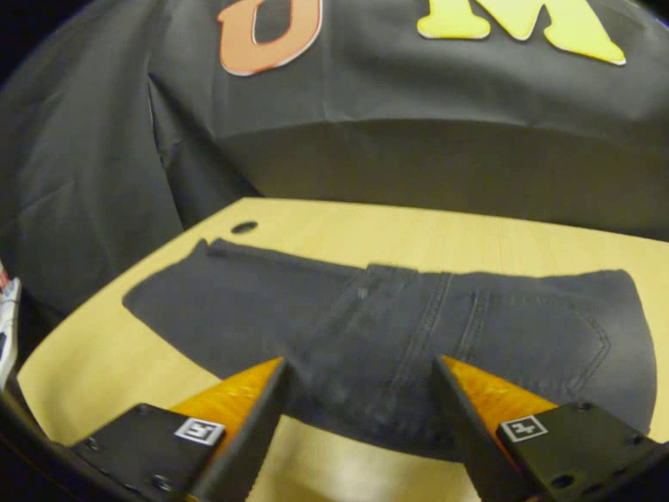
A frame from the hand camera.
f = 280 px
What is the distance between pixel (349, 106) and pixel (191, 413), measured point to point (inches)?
Best guess: 20.0 in.
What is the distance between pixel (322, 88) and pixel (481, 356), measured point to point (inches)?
Best guess: 20.6 in.
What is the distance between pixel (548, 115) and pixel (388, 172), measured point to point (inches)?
Best guess: 12.2 in.
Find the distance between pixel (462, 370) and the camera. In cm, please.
Close to 12.1 cm.
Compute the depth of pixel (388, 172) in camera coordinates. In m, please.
Its depth is about 0.480 m.
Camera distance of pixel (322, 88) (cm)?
I'd estimate 42.5 cm.
